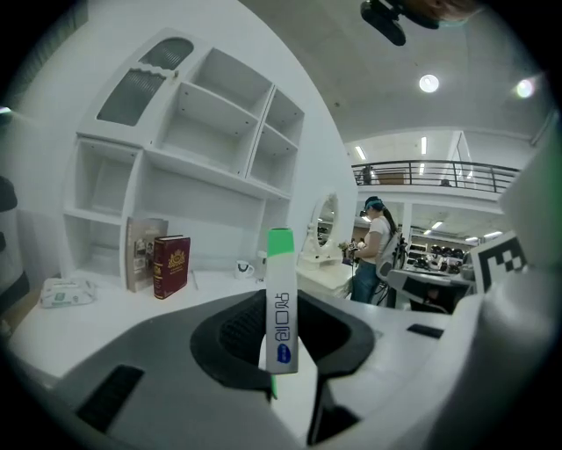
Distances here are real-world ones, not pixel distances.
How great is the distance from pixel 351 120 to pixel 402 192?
10.647 ft

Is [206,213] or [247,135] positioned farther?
[206,213]

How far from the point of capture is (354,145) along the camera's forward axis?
15.591ft

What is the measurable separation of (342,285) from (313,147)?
4.403 feet

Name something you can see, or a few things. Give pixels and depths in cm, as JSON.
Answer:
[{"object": "tube", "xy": [281, 303], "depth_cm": 9.2}]

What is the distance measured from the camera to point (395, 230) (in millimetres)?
1006

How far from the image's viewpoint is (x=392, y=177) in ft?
11.624

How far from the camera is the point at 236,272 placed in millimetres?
690

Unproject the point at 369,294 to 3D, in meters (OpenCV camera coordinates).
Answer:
(0.836, 0.659, 1.034)

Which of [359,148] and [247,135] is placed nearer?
[247,135]

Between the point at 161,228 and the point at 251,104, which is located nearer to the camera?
the point at 161,228

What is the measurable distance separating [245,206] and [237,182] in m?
0.274

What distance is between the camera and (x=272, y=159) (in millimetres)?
916

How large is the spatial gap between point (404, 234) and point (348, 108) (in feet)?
16.123

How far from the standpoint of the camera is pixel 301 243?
131.3 centimetres

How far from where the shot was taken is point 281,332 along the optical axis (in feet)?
0.267

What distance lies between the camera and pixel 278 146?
757 millimetres

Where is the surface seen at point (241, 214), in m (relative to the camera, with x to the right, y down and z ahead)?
(-0.252, -0.068, 0.843)
